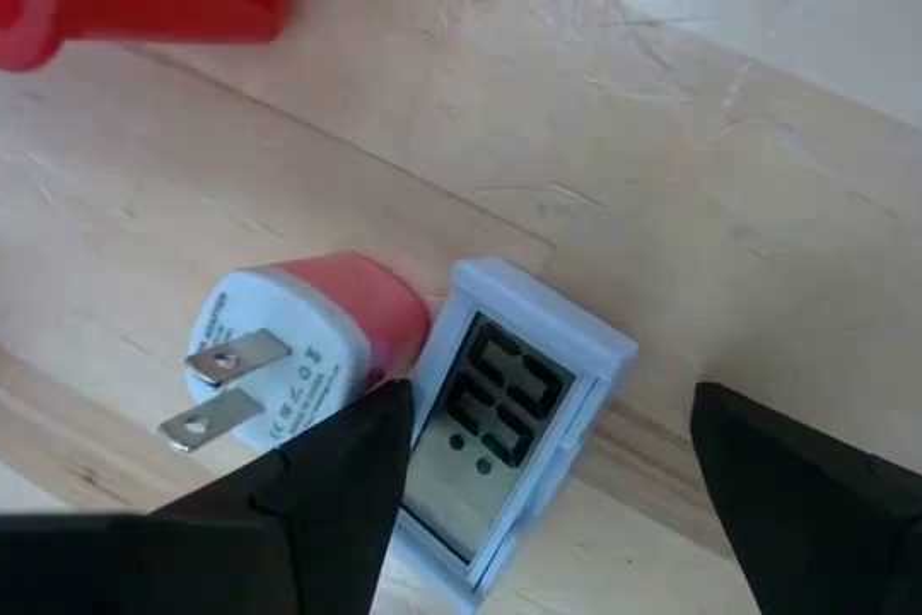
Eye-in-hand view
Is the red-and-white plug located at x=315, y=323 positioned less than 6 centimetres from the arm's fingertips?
yes
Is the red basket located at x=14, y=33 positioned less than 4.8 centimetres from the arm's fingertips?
no
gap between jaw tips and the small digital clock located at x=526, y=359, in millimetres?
15 millimetres
